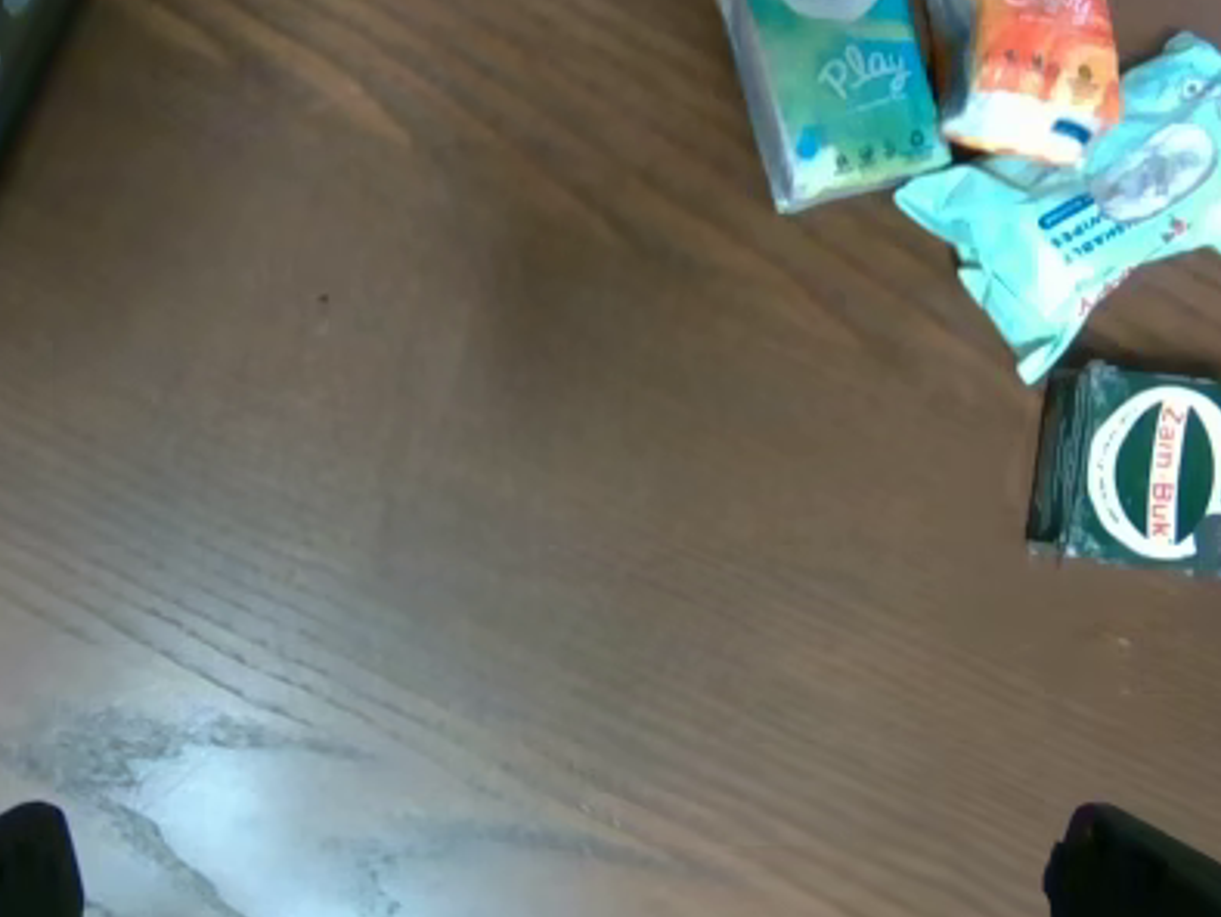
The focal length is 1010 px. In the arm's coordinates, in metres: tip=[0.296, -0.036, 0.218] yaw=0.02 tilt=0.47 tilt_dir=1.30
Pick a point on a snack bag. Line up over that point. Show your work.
Snack bag: pixel (1021, 17)
Going straight down, the gripper lands at: (448, 607)
Gap right in the image ≈ 0.161 m
Gap up in the image ≈ 0.175 m
Image right, in the arm's axes = (cos(yaw), sin(yaw)) = (cos(0.02), sin(0.02)) = (1.000, 0.020)
Image up, in the arm's axes = (-sin(yaw), cos(yaw)) = (-0.020, 1.000)
Move = gap right × image right + gap up × image up = 0.161 × (1.000, 0.020) + 0.175 × (-0.020, 1.000) = (0.158, 0.178) m
Target = tip + move = (0.296, -0.036) + (0.158, 0.178) = (0.454, 0.142) m
Distance to move = √(0.158² + 0.178²) = 0.238 m
Already lined up (within 0.02 m)? 0.238 ≥ 0.02, so no
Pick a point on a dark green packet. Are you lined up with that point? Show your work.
Dark green packet: pixel (1145, 435)
Going straight down, the gripper lands at: (448, 607)
Gap right in the image ≈ 0.221 m
Gap up in the image ≈ 0.058 m
Image right, in the arm's axes = (cos(yaw), sin(yaw)) = (cos(0.02), sin(0.02)) = (1.000, 0.020)
Image up, in the arm's axes = (-sin(yaw), cos(yaw)) = (-0.020, 1.000)
Move = gap right × image right + gap up × image up = 0.221 × (1.000, 0.020) + 0.058 × (-0.020, 1.000) = (0.220, 0.062) m
Target = tip + move = (0.296, -0.036) + (0.220, 0.062) = (0.516, 0.026) m
Distance to move = √(0.220² + 0.062²) = 0.229 m
Lined up (within 0.02 m)? 0.229 ≥ 0.02, so no
